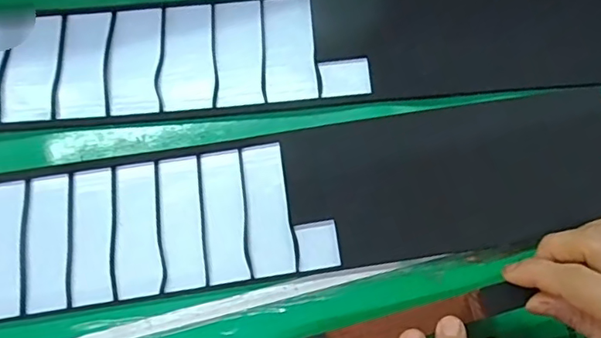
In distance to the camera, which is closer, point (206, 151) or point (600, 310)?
point (600, 310)

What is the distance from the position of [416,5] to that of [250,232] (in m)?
0.208

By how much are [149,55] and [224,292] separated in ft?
0.599

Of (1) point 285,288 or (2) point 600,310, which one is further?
(1) point 285,288

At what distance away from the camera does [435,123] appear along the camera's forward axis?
35.8 centimetres

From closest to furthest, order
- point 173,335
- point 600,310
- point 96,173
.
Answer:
1. point 600,310
2. point 173,335
3. point 96,173

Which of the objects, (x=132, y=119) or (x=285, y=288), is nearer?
(x=285, y=288)

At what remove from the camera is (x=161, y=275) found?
0.348 m

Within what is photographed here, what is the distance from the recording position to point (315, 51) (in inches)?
15.45

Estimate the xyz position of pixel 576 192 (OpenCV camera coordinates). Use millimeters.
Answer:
(178, 15, 341)

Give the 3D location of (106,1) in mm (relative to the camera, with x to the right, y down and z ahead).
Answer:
(-147, -129, 425)

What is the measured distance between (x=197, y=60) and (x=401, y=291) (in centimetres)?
21.6

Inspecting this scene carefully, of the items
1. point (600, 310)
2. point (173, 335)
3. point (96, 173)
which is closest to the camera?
point (600, 310)

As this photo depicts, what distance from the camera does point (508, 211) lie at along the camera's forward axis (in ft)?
1.117

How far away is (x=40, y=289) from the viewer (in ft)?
1.150

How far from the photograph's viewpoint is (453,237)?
0.342 metres

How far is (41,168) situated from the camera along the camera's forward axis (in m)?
0.377

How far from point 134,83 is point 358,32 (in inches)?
6.48

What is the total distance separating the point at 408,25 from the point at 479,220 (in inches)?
5.99

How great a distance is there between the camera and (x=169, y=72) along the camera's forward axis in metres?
0.398

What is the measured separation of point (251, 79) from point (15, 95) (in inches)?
6.52

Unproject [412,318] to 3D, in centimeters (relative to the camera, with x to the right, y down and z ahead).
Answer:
(5.9, 7.7, 28.1)

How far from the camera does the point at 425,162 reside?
35.4 centimetres
